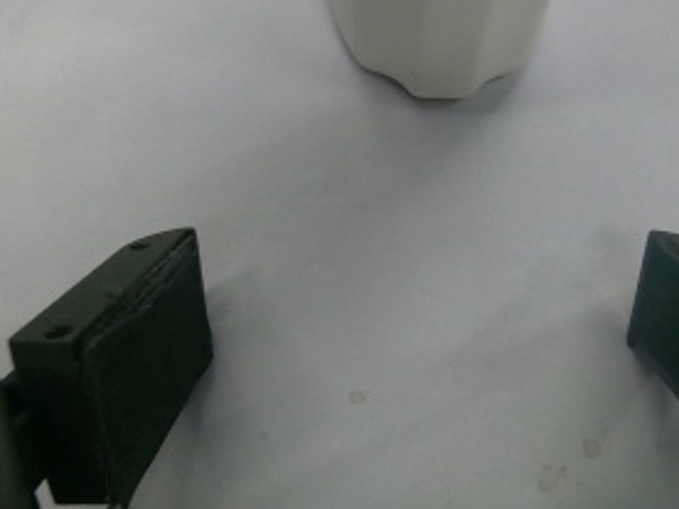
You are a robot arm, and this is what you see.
The image puts the spot at x=387, y=441 at a depth of 9.4 centimeters.
With the spot at x=195, y=409 set to zero depth, the spot at x=631, y=40 sits at 3.2 centimeters.
In this image, the depth of the spot at x=508, y=141 is roughly 12.0 centimeters.
The distance between the lens and the spot at x=643, y=175 is 11.4 centimeters.
The actual distance between the spot at x=508, y=141 and the spot at x=643, y=175 is close to 3.1 centimeters.
The spot at x=638, y=311 appears at a camera distance of 9.0 centimeters.
